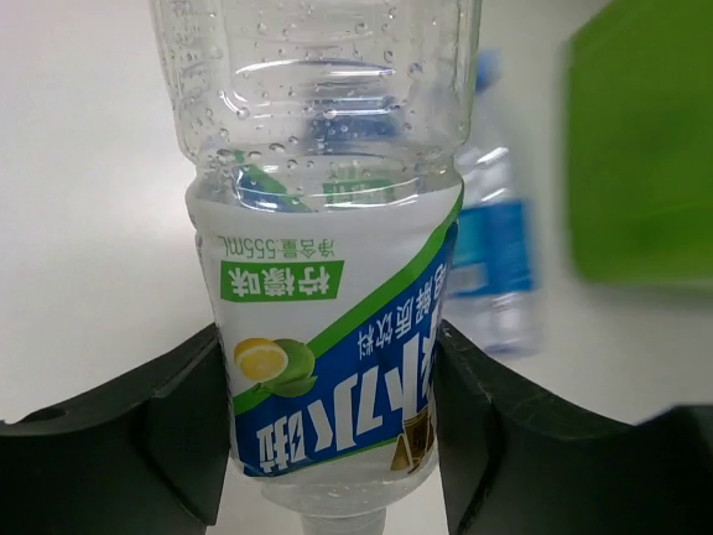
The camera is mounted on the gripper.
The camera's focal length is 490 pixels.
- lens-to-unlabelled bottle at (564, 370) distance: not in this picture
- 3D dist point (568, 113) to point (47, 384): 44.0cm
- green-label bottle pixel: (338, 219)
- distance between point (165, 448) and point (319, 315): 3.8cm
